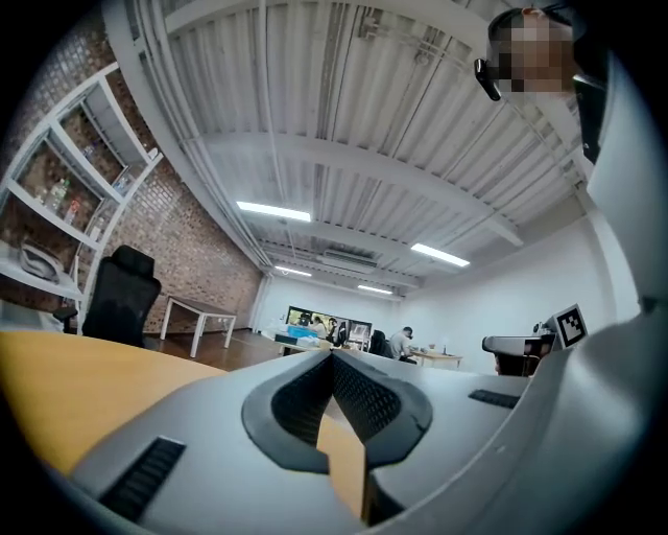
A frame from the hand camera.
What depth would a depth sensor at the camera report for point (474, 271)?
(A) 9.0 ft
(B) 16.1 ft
(A) 9.0 ft
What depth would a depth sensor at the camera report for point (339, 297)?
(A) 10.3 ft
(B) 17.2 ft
(B) 17.2 ft
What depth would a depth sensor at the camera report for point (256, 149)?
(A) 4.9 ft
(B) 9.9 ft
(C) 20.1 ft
(A) 4.9 ft
